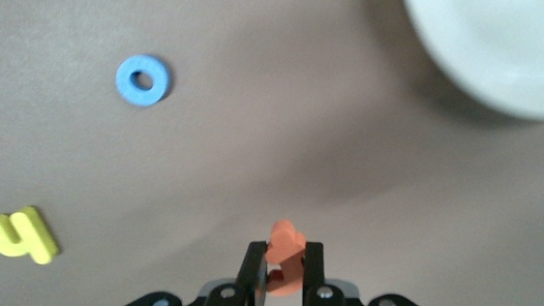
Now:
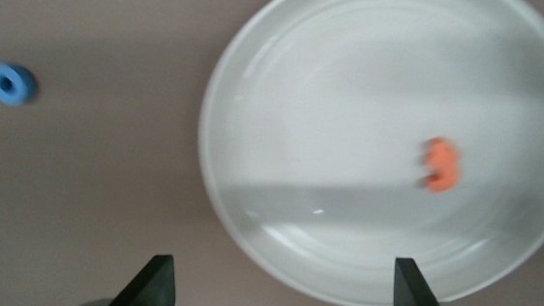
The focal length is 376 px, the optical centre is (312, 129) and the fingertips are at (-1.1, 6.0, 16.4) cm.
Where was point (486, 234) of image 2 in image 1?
out of view
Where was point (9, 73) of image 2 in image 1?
[141, 63]
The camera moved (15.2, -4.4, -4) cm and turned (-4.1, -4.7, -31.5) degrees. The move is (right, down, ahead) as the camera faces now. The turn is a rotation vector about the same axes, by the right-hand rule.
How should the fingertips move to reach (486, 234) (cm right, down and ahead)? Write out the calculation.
Match in image 1: out of view, so can't triangulate
Depth by eye ≈ 21.9 cm
Right of the camera = (x − centre x) × depth ÷ focal length = (486 − 312) × 21.9 ÷ 376 = 10.1 cm
Down from the camera = (y − centre y) × depth ÷ focal length = (234 − 129) × 21.9 ÷ 376 = 6.1 cm
Offset = (right, down, depth) − fingertips = (10.1, 6.1, 21.9) − (-1.1, 6.0, 16.4) = (11.2, 0.1, 5.5) cm
Would the fingertips close on that exact spot? no
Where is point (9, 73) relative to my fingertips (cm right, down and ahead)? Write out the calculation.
Match in image 1: (141, 63)
Lens distortion: small
Without the rotation = (141, 63) rotated by (4.1, 4.7, 31.5) degrees = (238, -33)
Shift in x = 238 − 9 = 229 px
Pixels from centre = 238 − 312 = -74 px
Depth = (focal length × move right − pixels from centre × move ahead) ÷ shift = (376 × 15.2 − (-74) × (-4)) ÷ 229 = (5715.2 − 296) ÷ 229 = 5419.2 ÷ 229 = 23.7 cm
Right of the camera ≈ -19.4 cm
Down from the camera ≈ -3.6 cm
Offset = (right, down, depth) − fingertips = (-19.4, -3.6, 23.7) − (-1.1, 6.0, 16.4) = (-18.3, -9.6, 7.3) cm
Would the fingertips close on that exact spot? no
